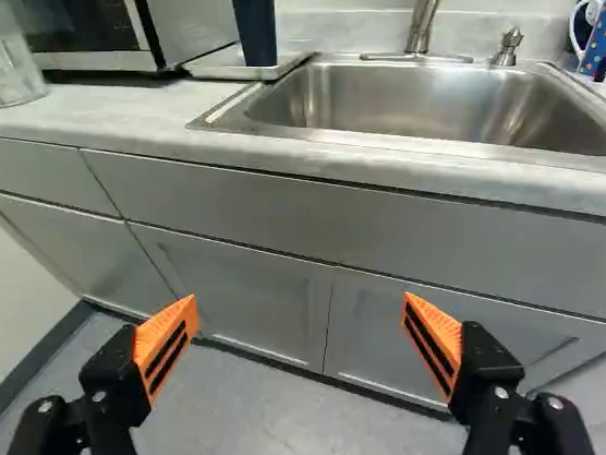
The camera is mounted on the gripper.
the camera and the sink near 419,94 more than 320 mm apart?
A. No
B. Yes
B
Any idea how far the cabinets near 233,292 is from the sink near 419,94?
A. 1206 mm
B. 211 mm
C. 377 mm
D. 674 mm
D
How far into the scene is the counter near 102,118, counting from the camera?
A. 443 mm
B. 248 mm
C. 790 mm
D. 139 mm
A
Okay, the spot at pixel 565,170 versus the cabinets near 233,292: which one's closer to the camera?
A. the cabinets near 233,292
B. the spot at pixel 565,170
B
